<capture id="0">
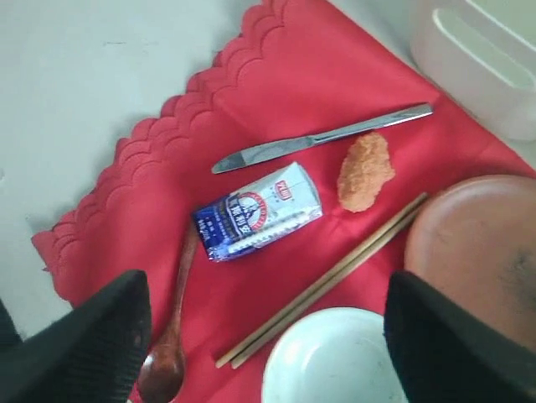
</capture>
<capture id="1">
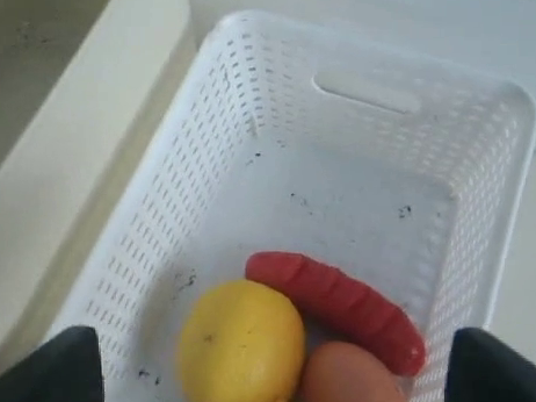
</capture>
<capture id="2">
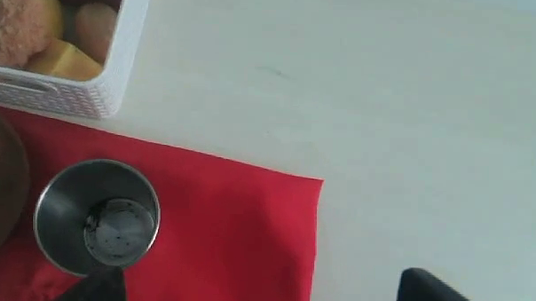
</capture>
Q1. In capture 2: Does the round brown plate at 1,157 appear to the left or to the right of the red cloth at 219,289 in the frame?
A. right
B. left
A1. B.

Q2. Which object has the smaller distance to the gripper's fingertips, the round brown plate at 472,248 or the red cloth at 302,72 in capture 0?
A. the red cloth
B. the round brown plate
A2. B.

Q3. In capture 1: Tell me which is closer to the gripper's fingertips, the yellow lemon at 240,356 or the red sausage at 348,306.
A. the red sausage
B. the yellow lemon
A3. B.

